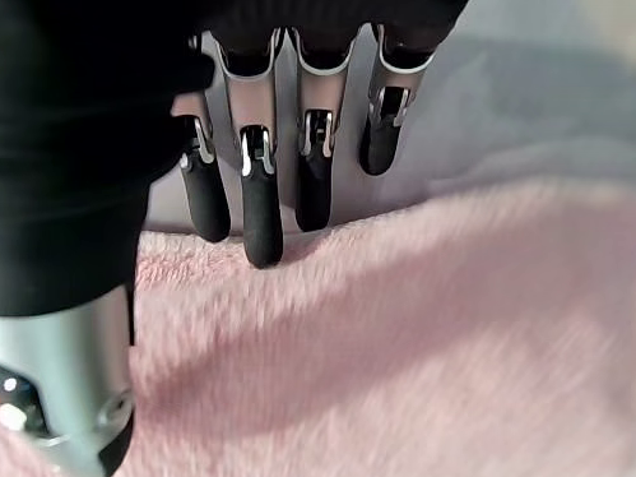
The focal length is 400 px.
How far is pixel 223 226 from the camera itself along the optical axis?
5.19 inches

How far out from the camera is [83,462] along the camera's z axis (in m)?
0.079

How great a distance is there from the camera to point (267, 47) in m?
0.103

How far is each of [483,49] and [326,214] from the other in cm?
8.9

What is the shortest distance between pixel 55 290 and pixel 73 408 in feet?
0.089

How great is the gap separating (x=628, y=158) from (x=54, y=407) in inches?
9.47

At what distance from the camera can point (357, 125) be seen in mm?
151

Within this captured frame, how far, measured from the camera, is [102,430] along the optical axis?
7.8cm

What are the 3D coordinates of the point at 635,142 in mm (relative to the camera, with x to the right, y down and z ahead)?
(149, -45, 203)

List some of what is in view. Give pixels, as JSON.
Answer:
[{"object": "cloth", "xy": [407, 336]}]

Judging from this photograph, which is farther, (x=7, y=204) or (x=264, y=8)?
(x=264, y=8)

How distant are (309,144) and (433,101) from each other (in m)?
0.062

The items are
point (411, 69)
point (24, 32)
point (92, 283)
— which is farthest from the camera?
point (411, 69)

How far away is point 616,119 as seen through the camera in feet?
0.619

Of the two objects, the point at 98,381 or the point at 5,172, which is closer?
the point at 5,172

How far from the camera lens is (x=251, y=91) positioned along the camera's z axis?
0.117 m

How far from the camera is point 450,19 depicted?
89 mm

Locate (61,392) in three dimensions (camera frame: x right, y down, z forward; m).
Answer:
(-0.046, 0.028, 0.069)
